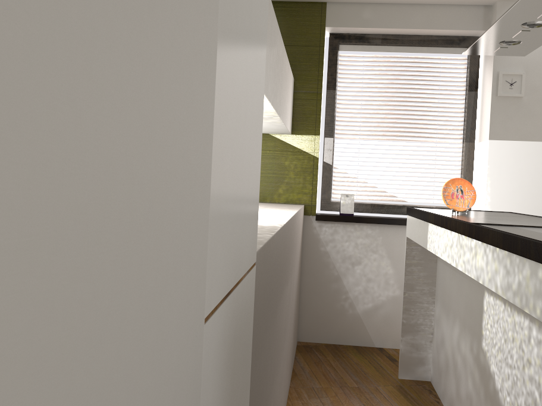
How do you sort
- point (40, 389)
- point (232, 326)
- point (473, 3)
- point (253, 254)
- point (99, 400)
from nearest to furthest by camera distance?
point (40, 389), point (99, 400), point (232, 326), point (253, 254), point (473, 3)

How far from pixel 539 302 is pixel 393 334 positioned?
2918 millimetres

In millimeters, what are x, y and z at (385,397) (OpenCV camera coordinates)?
(680, 1161, 3151)

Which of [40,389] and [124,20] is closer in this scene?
[40,389]

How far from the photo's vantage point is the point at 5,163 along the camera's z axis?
9.4 inches

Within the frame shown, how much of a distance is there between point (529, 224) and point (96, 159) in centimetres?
212

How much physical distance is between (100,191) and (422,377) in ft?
11.5

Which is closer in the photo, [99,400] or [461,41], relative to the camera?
[99,400]

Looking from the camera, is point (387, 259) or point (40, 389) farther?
point (387, 259)

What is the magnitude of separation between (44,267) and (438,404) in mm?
3226

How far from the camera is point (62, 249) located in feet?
0.97

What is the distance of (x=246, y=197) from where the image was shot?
3.30 ft

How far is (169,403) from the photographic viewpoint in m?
0.53

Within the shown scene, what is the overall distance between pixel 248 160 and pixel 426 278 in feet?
8.88

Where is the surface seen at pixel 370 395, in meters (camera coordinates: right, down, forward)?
(0.60, 1.16, 3.18)

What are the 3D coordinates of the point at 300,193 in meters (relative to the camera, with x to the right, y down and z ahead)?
(0.23, -0.08, 4.15)

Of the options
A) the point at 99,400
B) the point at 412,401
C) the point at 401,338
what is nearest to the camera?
the point at 99,400

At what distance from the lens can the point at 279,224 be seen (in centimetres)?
206

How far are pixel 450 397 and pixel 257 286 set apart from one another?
211cm

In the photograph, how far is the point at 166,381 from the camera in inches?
20.5

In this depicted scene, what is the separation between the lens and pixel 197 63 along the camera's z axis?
57 cm

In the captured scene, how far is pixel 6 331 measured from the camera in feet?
0.81

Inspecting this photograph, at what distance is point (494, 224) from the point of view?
77.6 inches
